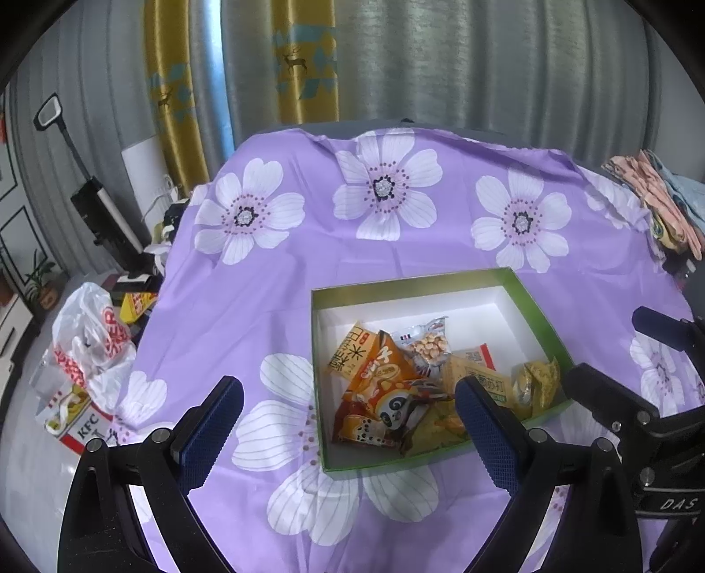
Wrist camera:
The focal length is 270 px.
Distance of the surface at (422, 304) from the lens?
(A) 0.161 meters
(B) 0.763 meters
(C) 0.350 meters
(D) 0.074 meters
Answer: C
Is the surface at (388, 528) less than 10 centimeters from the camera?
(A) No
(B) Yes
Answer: A
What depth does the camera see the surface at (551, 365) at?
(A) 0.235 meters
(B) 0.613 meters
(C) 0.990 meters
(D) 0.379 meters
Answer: A
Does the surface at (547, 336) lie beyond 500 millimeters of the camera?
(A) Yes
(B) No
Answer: B
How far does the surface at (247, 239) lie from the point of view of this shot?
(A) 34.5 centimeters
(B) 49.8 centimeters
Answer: B
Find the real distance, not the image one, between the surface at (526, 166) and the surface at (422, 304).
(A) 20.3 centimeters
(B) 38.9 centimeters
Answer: B
